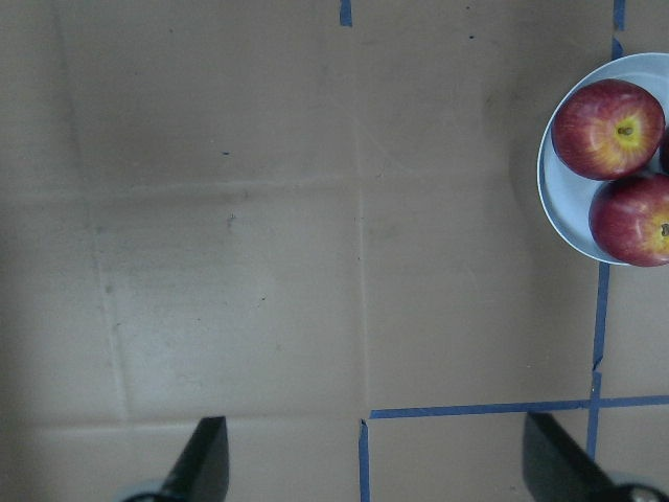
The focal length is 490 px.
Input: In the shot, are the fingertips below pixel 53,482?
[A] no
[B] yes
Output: A
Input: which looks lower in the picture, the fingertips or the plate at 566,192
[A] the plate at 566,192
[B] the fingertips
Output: B
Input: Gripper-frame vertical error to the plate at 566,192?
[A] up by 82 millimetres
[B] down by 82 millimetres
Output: A
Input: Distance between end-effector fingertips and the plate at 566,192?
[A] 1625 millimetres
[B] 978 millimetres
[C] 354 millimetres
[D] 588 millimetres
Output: C
